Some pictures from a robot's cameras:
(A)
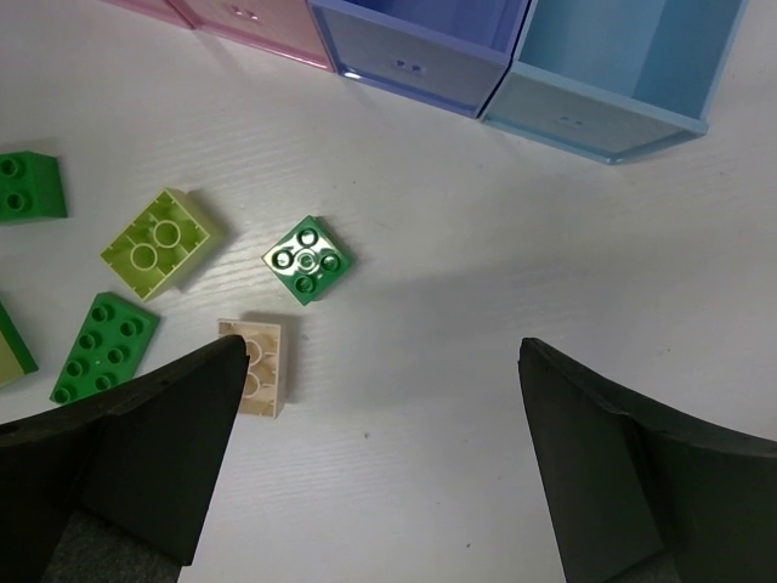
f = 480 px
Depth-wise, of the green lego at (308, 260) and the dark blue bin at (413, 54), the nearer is the dark blue bin.
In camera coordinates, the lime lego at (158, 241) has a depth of 8.8 inches.
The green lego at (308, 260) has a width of 1.3 inches.
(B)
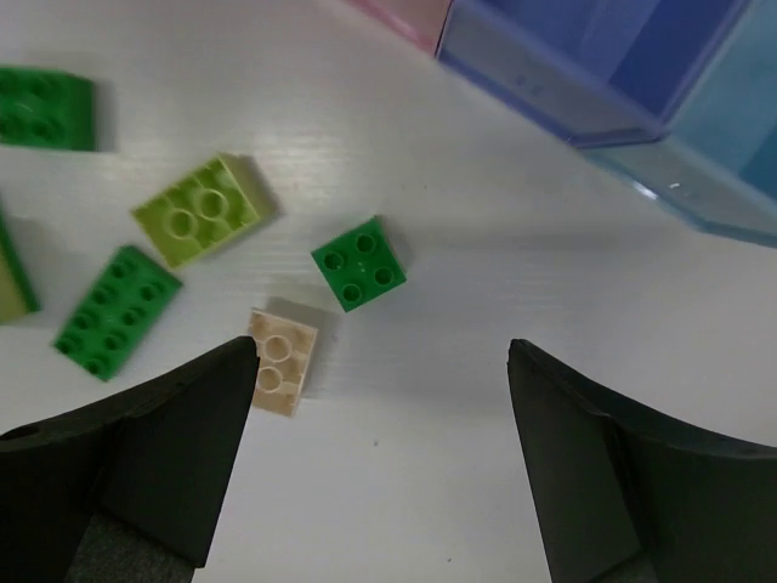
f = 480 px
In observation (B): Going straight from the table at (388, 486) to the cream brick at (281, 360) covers 3.8 inches.
